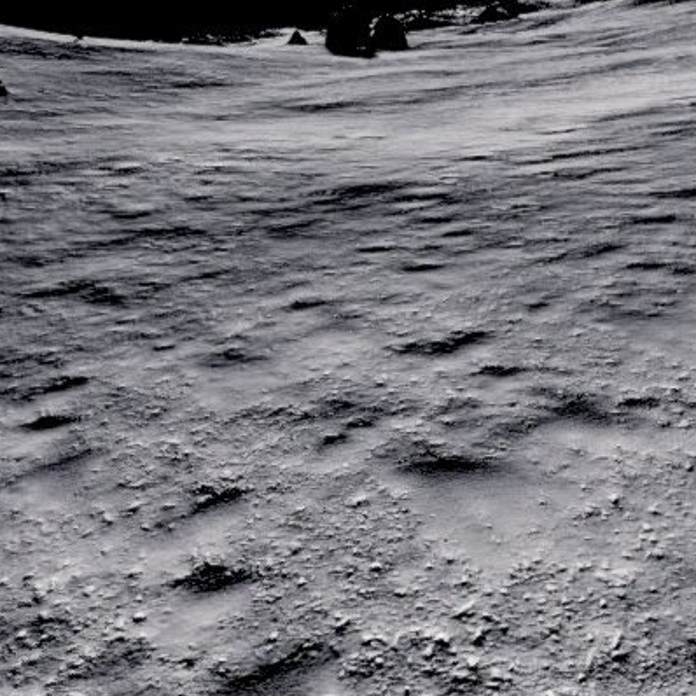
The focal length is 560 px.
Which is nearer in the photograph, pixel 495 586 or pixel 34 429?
pixel 495 586

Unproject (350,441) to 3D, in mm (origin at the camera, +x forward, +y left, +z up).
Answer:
(6192, -54, -1058)

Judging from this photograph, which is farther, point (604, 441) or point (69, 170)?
point (69, 170)

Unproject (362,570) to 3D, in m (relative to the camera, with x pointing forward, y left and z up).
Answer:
(4.53, -0.13, -1.88)

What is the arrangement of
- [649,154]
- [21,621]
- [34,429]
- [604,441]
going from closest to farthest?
1. [21,621]
2. [604,441]
3. [34,429]
4. [649,154]

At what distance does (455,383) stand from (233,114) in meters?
31.3

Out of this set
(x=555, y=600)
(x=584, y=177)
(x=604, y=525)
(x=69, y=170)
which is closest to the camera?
(x=555, y=600)

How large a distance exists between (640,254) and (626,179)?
5.50 meters

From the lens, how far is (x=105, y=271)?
13.0 metres

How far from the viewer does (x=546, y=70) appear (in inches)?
1728

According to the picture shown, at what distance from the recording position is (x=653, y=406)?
576 centimetres

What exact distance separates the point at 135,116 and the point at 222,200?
68.6ft

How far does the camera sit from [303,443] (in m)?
6.33

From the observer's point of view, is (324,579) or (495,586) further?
(324,579)

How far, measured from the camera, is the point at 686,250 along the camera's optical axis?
31.0 ft

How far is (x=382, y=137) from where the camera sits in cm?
2463

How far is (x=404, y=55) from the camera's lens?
3055 inches

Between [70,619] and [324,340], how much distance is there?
16.1 ft

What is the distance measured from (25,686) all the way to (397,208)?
1236 cm

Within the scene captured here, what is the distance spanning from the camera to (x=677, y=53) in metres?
43.4

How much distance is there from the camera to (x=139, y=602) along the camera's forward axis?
474 centimetres

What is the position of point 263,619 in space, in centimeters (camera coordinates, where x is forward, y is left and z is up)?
(430, 65, -215)

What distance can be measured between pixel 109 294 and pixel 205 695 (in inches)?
367
